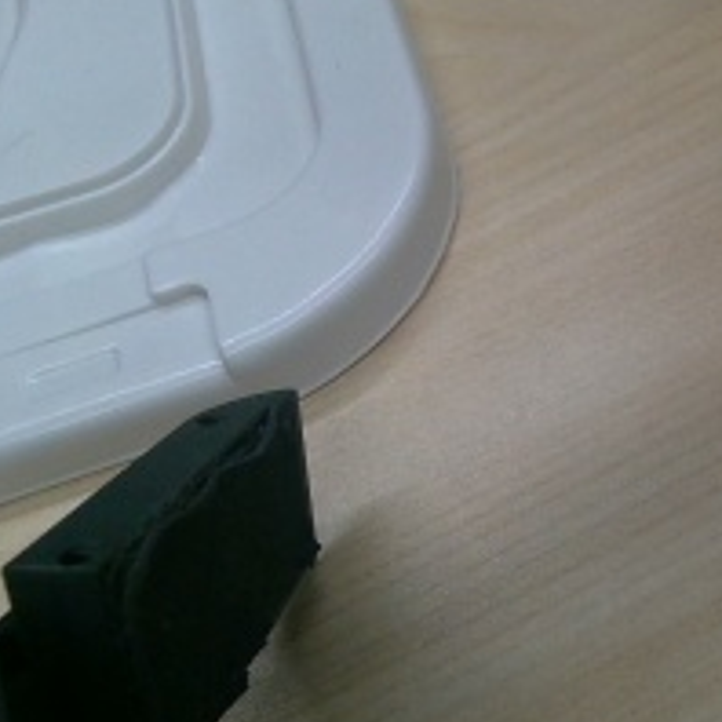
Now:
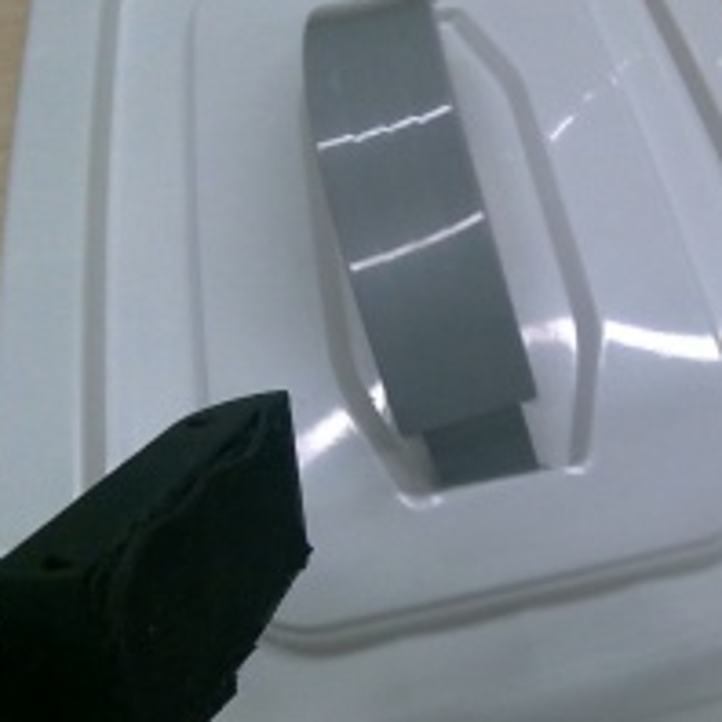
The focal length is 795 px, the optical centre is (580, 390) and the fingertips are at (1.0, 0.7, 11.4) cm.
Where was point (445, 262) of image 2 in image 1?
out of view
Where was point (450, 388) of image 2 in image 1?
out of view
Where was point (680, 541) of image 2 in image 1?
[72, 183]
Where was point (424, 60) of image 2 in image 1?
out of view
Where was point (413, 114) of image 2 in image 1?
out of view
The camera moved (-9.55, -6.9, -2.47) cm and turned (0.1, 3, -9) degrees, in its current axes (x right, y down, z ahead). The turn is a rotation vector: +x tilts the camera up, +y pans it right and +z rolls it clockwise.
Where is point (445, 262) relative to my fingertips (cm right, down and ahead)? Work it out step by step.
In image 1: out of view, so can't triangulate
Depth by eye: about 12.8 cm
Right of the camera = (x - centre x) * depth / focal length = (445 - 580) * 12.8 / 795 = -2.2 cm
Down from the camera = (y - centre y) * depth / focal length = (262 - 390) * 12.8 / 795 = -2.1 cm
Offset = (right, down, depth) - fingertips = (-2.2, -2.1, 12.8) - (1.0, 0.7, 11.4) = (-3.2, -2.8, 1.4) cm
Between the fingers? no
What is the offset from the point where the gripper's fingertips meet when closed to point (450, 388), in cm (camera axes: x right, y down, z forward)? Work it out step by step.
In image 1: out of view, so can't triangulate
Depth by eye: about 13.2 cm
Right of the camera = (x - centre x) * depth / focal length = (450 - 580) * 13.2 / 795 = -2.2 cm
Down from the camera = (y - centre y) * depth / focal length = (388 - 390) * 13.2 / 795 = 0.0 cm
Offset = (right, down, depth) - fingertips = (-2.2, 0.0, 13.2) - (1.0, 0.7, 11.4) = (-3.2, -0.7, 1.8) cm
Between the fingers? no
